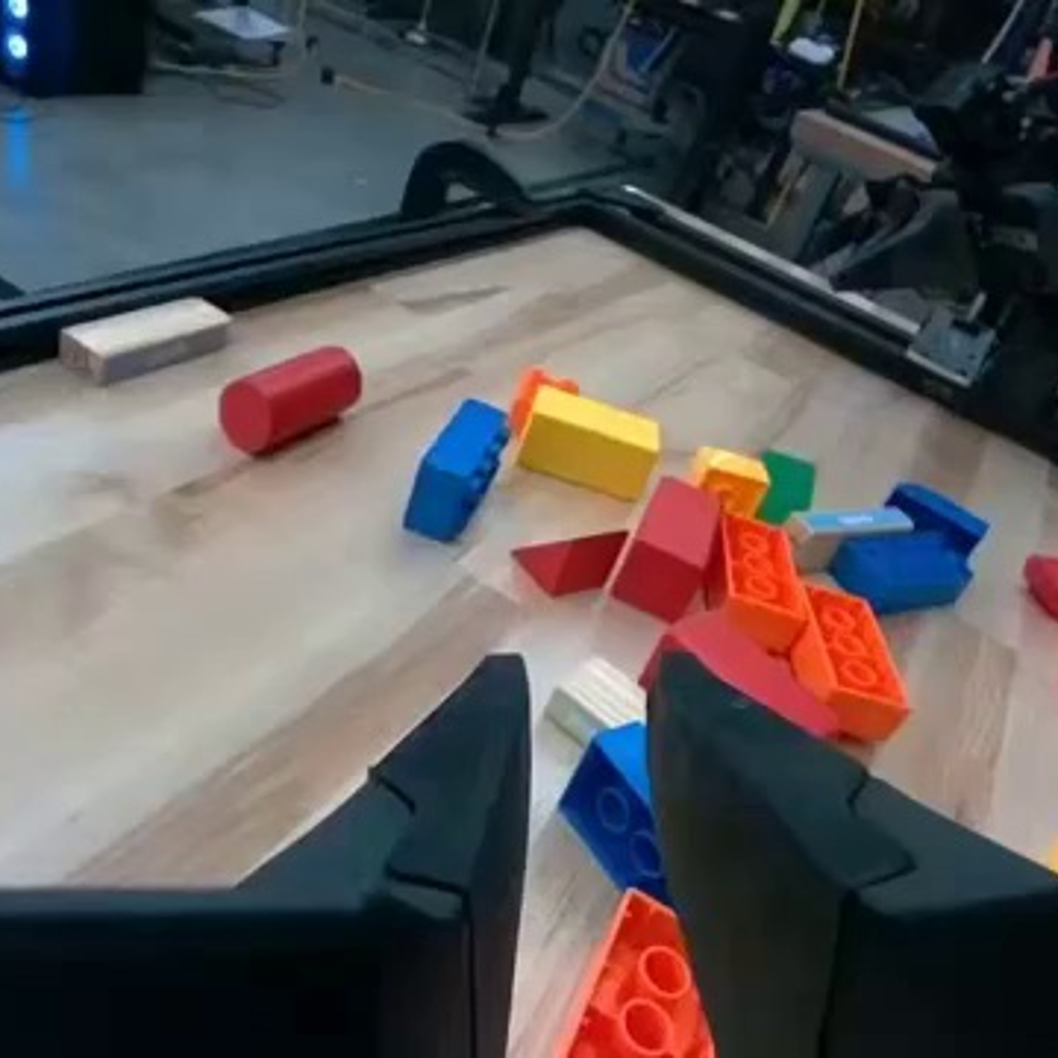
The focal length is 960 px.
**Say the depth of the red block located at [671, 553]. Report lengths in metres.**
0.370

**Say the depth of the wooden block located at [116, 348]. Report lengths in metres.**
0.394

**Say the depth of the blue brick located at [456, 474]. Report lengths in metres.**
0.364

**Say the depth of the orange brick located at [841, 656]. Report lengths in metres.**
0.362

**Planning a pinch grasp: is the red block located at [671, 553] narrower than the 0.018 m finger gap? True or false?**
False

